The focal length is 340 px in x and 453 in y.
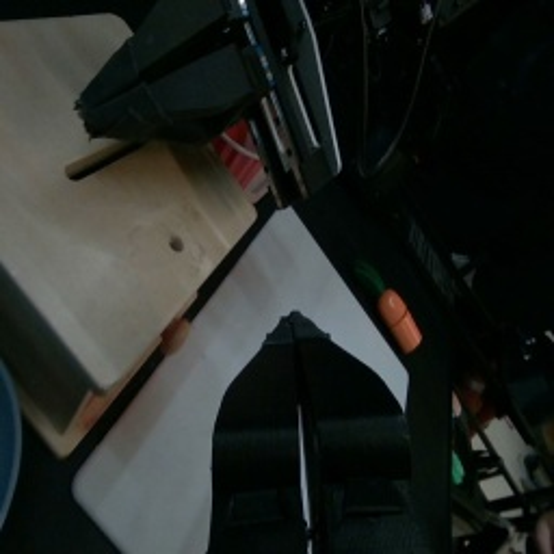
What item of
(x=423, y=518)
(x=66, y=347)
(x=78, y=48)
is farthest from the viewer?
(x=423, y=518)

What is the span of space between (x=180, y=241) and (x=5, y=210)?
0.08 metres

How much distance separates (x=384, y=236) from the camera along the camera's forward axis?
22.30 inches

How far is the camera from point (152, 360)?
9.79 inches

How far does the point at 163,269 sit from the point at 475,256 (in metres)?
0.72

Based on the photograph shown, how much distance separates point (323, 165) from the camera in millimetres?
177

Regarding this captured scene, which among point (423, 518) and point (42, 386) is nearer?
point (42, 386)

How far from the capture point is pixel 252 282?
0.34 meters

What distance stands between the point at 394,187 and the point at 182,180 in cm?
45.8

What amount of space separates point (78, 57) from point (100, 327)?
0.12m

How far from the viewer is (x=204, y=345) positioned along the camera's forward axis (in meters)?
0.28

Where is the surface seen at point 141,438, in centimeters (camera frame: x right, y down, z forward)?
(-9.1, 8.1, 22.5)

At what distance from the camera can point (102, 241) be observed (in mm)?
156

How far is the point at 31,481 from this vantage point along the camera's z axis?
18.6cm

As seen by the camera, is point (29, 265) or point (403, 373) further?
point (403, 373)

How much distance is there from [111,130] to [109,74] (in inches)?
0.74

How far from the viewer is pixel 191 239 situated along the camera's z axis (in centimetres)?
18.9

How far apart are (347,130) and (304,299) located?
28.9 centimetres

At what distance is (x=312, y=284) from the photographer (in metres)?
0.40

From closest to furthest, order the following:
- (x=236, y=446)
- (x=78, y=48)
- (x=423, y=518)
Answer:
(x=236, y=446)
(x=78, y=48)
(x=423, y=518)

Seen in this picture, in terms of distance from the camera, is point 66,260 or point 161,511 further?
point 161,511

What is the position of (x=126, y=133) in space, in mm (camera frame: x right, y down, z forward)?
(-71, -51, 158)

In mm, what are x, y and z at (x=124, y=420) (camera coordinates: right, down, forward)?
(-101, 71, 222)
